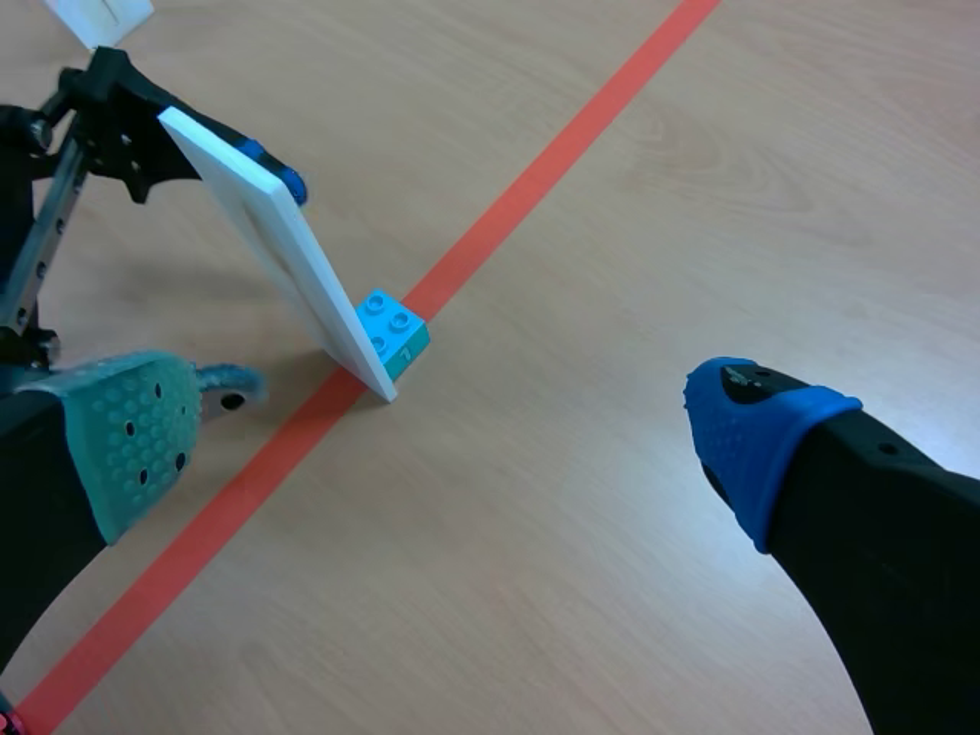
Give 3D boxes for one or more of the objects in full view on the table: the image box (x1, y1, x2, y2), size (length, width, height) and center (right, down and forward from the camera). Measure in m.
white plastic piece: [159, 107, 397, 401], [0.068, 0.017, 0.142], [-0.072, -0.029, 0.239] m

